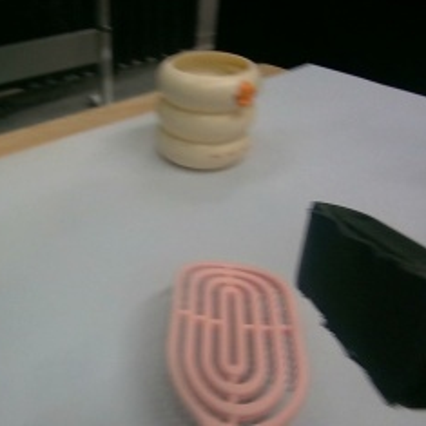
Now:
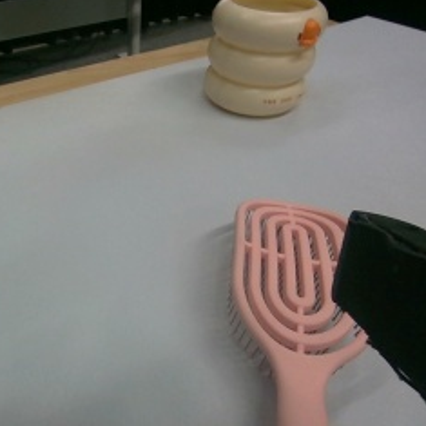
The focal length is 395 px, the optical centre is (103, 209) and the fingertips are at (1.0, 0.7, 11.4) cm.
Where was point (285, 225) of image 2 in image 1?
[222, 288]
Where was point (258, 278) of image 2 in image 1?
[192, 347]
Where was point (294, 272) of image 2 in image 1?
[229, 339]
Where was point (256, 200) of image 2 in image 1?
[196, 262]
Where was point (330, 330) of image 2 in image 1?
[263, 397]
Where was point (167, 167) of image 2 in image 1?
[118, 227]
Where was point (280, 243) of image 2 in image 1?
[216, 308]
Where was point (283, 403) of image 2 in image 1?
out of view
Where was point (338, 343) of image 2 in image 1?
[270, 410]
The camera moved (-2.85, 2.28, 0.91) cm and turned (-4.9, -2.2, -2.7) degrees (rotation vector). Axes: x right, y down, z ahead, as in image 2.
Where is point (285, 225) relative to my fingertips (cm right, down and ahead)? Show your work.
Match in image 1: (222, 288)
Lens distortion: small
Corrected for the turn = (222, 288) rotated by (4.9, 2.2, 2.7) degrees = (234, 260)
Shift in x = 234 - 285 = -51 px
Pixels from centre = 234 - 103 = 131 px
Depth = (focal length * move right - pixels from centre * move ahead) / shift = (395 * (-2.85) - 131 * 0.91) / (-51) = (-1125.75 - 119.21) / (-51) = -1244.96 / (-51) = 24.4 cm
Right of the camera = (x - centre x) * depth / focal length = (285 - 103) * 24.4 / 395 = 11.2 cm
Down from the camera = (y - centre y) * depth / focal length = (225 - 209) * 24.4 / 395 = 1.0 cm
Offset = (right, down, depth) - fingertips = (11.2, 1.0, 24.4) - (1.0, 0.7, 11.4) = (10.2, 0.3, 13.0) cm
Would closing now pinch that exact spot? no
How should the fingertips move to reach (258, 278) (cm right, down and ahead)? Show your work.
Match in image 1: (192, 347)
Lens distortion: small
Corrected for the turn = (192, 347) rotated by (4.9, 2.2, 2.7) degrees = (200, 315)
Shift in x = 200 - 258 = -58 px
Pixels from centre = 200 - 103 = 97 px
Depth = (focal length * move right - pixels from centre * move ahead) / shift = (395 * (-2.85) - 97 * 0.91) / (-58) = (-1125.75 - 88.27) / (-58) = -1214.02 / (-58) = 20.9 cm
Right of the camera = (x - centre x) * depth / focal length = (258 - 103) * 20.9 / 395 = 8.2 cm
Down from the camera = (y - centre y) * depth / focal length = (278 - 209) * 20.9 / 395 = 3.7 cm
Offset = (right, down, depth) - fingertips = (8.2, 3.7, 20.9) - (1.0, 0.7, 11.4) = (7.2, 3.0, 9.5) cm
Would closing now pinch that exact spot? no
